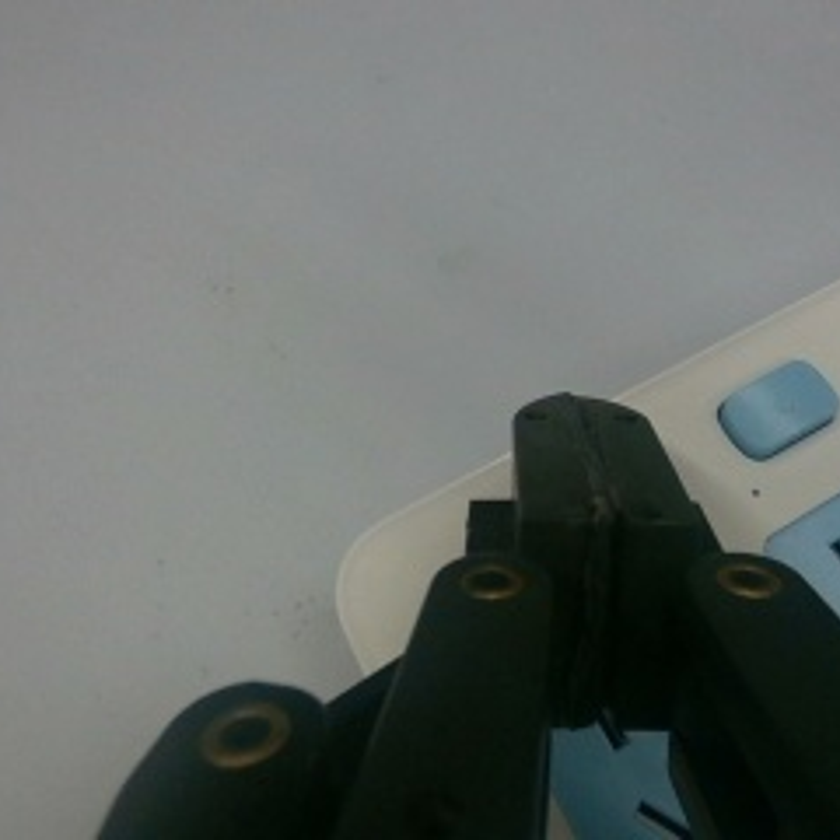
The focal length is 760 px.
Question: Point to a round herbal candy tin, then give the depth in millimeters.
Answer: I don't see the round herbal candy tin anywhere in the frame.

